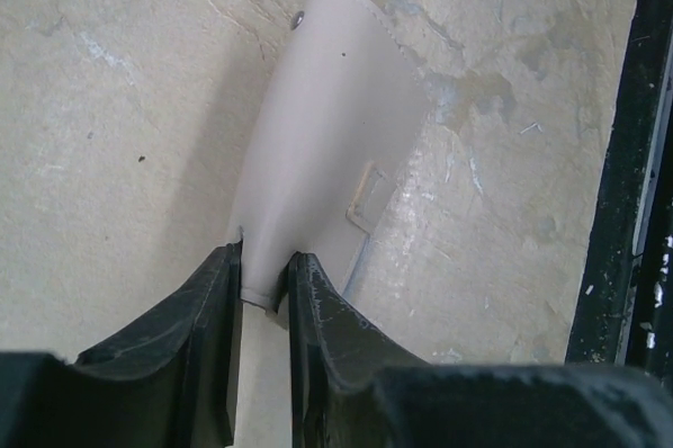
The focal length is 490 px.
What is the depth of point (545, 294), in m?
0.217
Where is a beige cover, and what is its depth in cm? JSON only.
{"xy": [343, 104], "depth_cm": 15.3}
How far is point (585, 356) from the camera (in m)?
0.216
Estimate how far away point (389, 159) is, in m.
0.176
